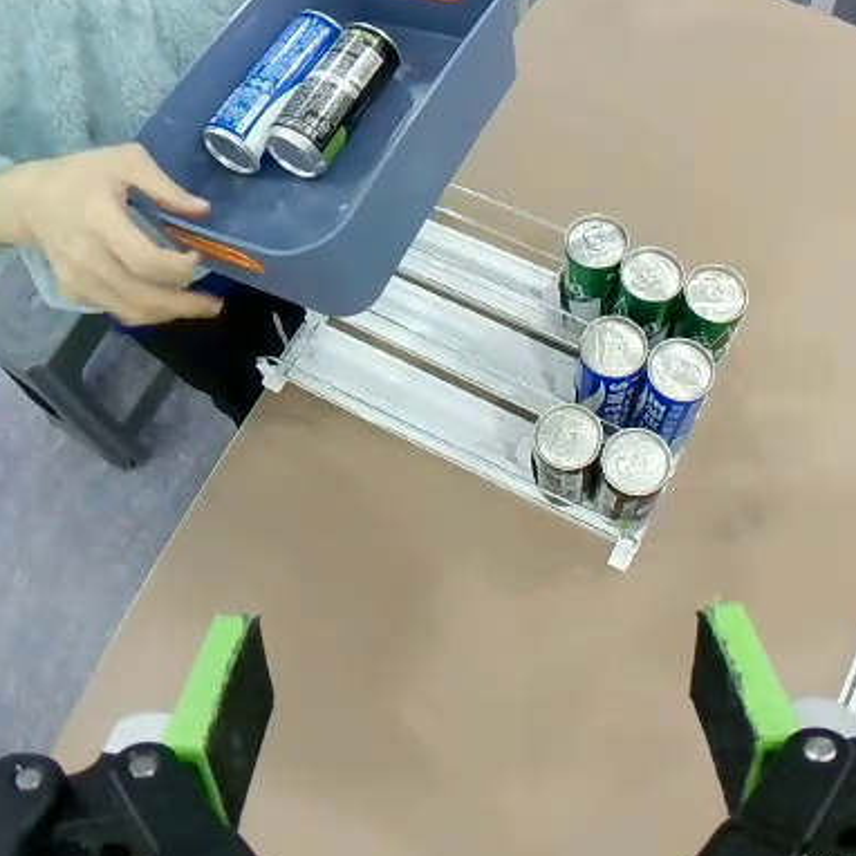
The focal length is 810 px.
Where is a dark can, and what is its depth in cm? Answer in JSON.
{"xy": [565, 433], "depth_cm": 59.0}
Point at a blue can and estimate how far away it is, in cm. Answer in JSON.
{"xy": [610, 346], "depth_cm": 59.7}
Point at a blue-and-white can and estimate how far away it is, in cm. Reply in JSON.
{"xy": [682, 366], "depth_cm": 58.6}
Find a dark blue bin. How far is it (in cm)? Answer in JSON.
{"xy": [278, 216], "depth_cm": 56.4}
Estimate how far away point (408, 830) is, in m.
0.593
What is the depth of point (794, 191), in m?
0.811
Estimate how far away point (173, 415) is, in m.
1.735
